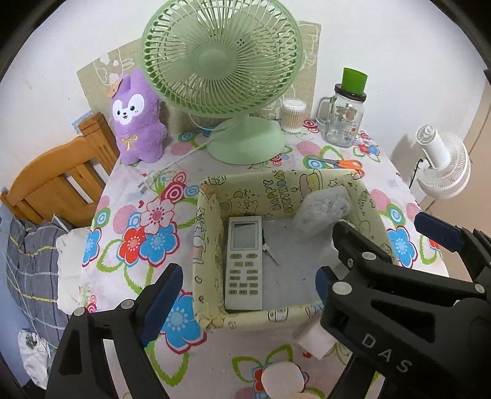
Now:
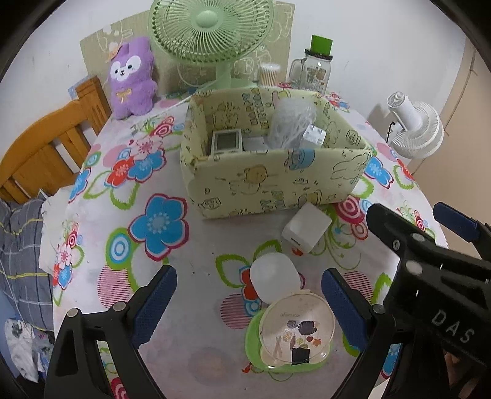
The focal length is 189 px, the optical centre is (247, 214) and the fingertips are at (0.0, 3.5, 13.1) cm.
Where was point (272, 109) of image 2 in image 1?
[298, 195]
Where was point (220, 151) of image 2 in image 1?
[237, 253]
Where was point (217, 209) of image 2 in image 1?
[233, 326]
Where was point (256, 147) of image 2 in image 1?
[278, 241]
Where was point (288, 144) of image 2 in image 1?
[315, 235]
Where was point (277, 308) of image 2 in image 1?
out of view
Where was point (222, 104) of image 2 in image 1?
[239, 191]
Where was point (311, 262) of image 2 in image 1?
[318, 364]
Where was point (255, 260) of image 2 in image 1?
[268, 366]
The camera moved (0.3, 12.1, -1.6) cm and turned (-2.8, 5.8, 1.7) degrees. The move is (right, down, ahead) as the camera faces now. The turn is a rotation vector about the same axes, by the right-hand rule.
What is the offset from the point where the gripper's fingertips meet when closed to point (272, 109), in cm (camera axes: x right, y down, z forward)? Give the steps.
In image 1: (298, 195)
Lens distortion: too large to triangulate
Depth ≈ 25.5 cm
Right of the camera ≈ 3.7 cm
Down from the camera ≈ -16.0 cm
Offset = (right, down, depth) - fingertips = (3.7, -16.0, 25.5) - (0.0, 3.5, 13.1) = (3.7, -19.5, 12.4) cm
Would the fingertips close on that exact spot? no
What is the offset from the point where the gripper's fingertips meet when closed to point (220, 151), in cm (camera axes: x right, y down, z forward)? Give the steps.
In image 1: (237, 253)
Lens distortion: small
Without the rotation = (237, 253) rotated by (2.8, -5.8, -1.7) degrees = (219, 244)
Parallax in y = 244 - 151 = 93 px
Pixels from centre = 244 - 214 = 30 px
Depth = (focal length * move down - pixels from centre * move ahead) / parallax = (189 * 12.1 - 30 * (-1.6)) / 93 = (2286.9 - (-48)) / 93 = 2334.9 / 93 = 25.1 cm
Right of the camera ≈ -3.9 cm
Down from the camera ≈ -8.8 cm
Offset = (right, down, depth) - fingertips = (-3.9, -8.8, 25.1) - (0.0, 3.5, 13.1) = (-3.9, -12.3, 12.0) cm
Would the fingertips close on that exact spot? no
